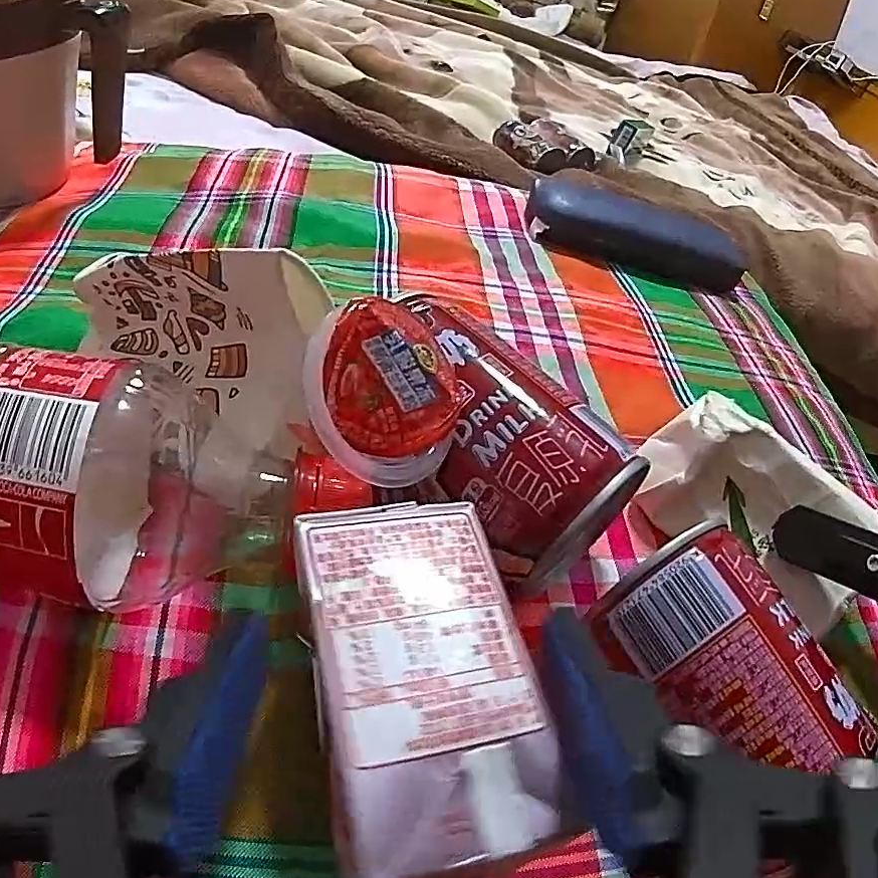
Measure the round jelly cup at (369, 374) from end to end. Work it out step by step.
Real size ≈ 4.4 cm
Opposite edges: (333, 313), (428, 473)
Size in pixels = √((428 − 333)² + (473 − 313)²) = 186 px
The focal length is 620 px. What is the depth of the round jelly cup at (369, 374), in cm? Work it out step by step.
Distance = focal length × real size ÷ size in pixels = 620 × 4.4 ÷ 186 = 14.7 cm
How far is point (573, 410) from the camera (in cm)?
15.5
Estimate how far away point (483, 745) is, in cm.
9.0
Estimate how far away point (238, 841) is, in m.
0.11
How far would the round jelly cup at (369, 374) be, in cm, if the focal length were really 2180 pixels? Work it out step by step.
Distance = focal length × real size ÷ size in pixels = 2180 × 4.4 ÷ 186 = 51.6 cm
